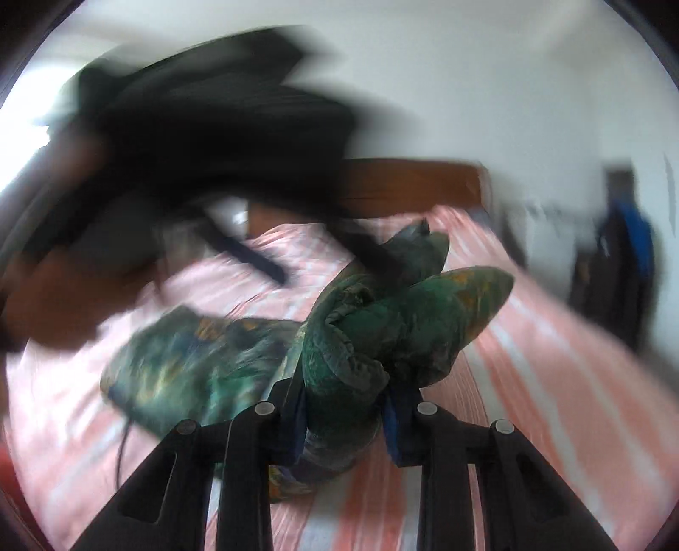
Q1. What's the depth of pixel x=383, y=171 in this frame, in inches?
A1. 63.9 in from the camera.

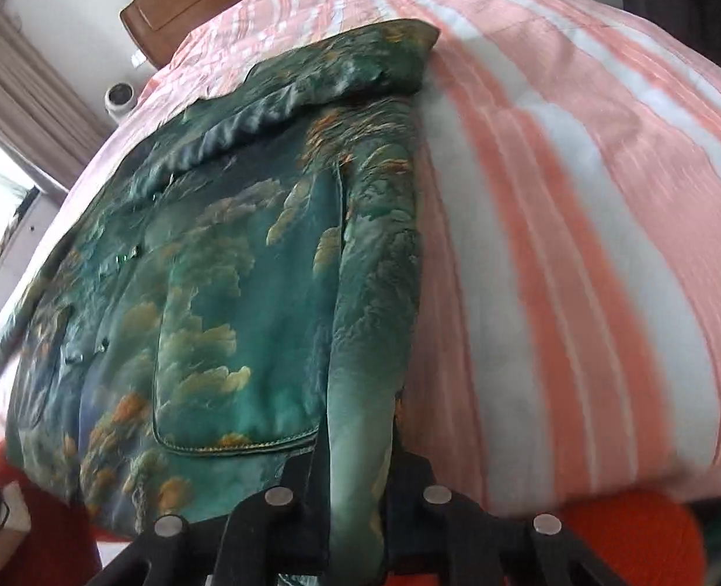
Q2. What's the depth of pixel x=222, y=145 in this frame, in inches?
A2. 11.7 in from the camera.

